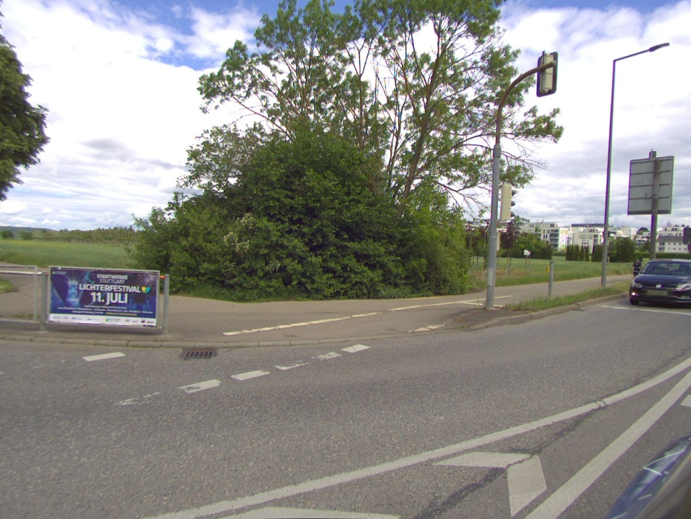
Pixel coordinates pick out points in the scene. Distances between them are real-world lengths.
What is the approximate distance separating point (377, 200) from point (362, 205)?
211 centimetres

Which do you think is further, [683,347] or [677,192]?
[677,192]

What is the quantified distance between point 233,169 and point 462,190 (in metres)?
11.9

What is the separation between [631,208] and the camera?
29789 mm

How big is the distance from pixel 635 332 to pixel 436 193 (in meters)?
12.0

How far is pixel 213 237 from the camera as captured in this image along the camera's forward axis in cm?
1357

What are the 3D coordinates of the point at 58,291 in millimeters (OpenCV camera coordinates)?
(-4763, 512, 6768)

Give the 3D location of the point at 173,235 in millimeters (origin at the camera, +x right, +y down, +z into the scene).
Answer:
(-6221, -811, 15045)

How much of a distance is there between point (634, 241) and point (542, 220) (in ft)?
166

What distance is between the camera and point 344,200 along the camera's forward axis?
13.5 metres

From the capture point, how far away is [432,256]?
1712 centimetres

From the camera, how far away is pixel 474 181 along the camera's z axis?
22.0 meters

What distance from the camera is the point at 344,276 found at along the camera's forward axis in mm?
14459

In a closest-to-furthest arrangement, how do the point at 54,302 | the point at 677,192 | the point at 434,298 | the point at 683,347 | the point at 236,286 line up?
the point at 54,302 < the point at 683,347 < the point at 236,286 < the point at 434,298 < the point at 677,192

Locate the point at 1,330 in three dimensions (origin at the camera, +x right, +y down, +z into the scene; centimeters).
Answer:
(-565, 112, 663)

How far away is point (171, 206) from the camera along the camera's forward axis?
48.6 ft

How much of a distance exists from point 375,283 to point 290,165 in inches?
188

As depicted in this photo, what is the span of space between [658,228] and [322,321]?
92.6 ft

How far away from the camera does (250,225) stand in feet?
42.7

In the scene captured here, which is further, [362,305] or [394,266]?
[394,266]

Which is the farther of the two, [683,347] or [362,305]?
[362,305]

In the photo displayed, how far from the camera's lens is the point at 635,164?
96.9ft

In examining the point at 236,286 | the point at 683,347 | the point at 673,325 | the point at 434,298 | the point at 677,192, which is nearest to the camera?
the point at 683,347
